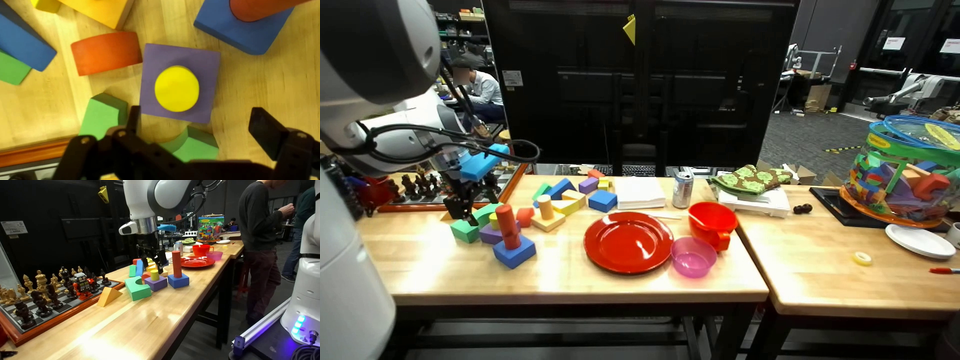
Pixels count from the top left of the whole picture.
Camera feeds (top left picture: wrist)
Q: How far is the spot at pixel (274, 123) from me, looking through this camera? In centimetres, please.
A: approximately 12.9 centimetres
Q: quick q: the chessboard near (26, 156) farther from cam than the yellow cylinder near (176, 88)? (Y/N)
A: Y
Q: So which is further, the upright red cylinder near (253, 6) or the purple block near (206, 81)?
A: the purple block
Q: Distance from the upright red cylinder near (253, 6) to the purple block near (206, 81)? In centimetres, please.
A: approximately 8.0 centimetres
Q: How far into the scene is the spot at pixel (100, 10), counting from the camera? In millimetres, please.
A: approximately 214 millimetres
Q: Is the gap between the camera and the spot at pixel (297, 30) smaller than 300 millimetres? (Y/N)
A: Y
